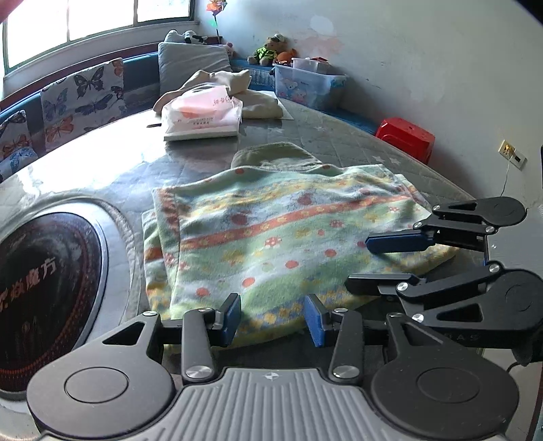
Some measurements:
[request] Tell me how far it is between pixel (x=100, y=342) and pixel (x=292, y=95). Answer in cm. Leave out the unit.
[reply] 169.1
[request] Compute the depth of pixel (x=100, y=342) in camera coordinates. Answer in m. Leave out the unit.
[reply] 0.065
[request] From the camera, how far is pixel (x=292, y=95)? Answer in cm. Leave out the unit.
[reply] 144.7
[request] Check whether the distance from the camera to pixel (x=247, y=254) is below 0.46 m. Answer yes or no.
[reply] Yes
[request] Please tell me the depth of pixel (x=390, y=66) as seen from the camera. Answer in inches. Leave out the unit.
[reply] 44.7
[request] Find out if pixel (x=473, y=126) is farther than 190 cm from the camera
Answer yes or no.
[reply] No
